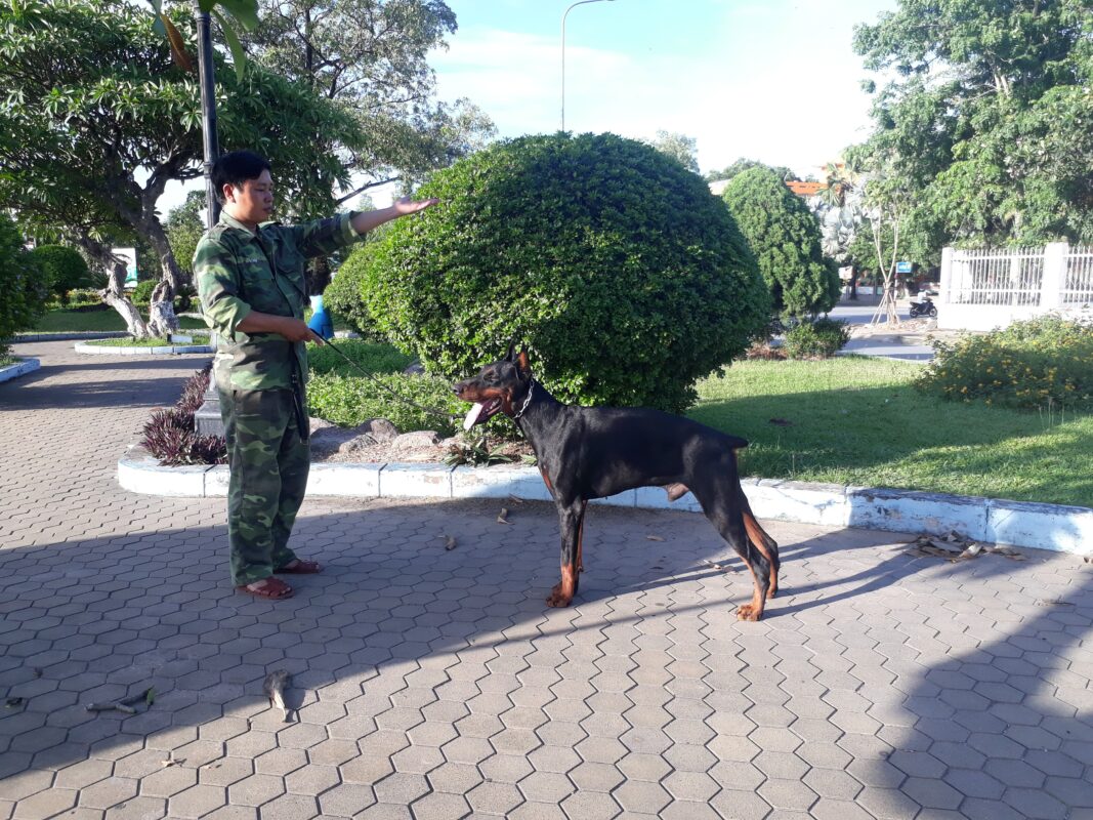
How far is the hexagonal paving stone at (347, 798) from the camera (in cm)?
197.3
